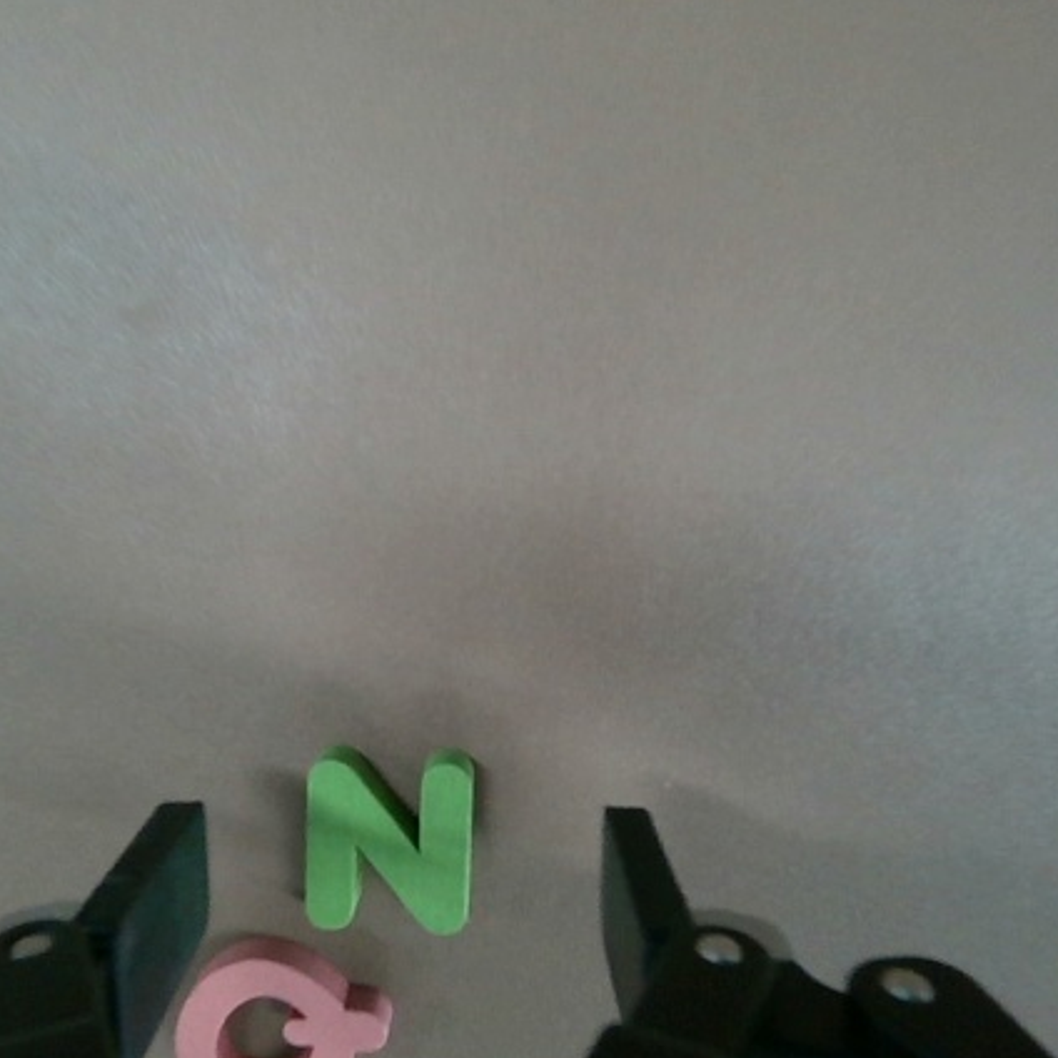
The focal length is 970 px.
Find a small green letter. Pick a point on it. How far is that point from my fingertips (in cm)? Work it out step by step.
Where the fingertips would meet: pixel (401, 882), depth ≈ 16.4 cm
Small green letter: pixel (358, 817), depth ≈ 17.2 cm
Ahead = object depth − fingertip depth = 17.2 − 16.4 = 0.8 cm
Right of the fingertips ≈ -0.8 cm
Down from the fingertips ≈ -0.9 cm
Total distance = √(ahead² + right² + down²) = √(0.8² + (-0.8)² + (-0.9)²) = 1.4 cm
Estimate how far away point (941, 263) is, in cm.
16.8
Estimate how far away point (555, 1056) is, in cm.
18.2
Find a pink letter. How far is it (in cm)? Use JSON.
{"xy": [340, 1019], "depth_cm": 17.5}
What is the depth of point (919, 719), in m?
0.17
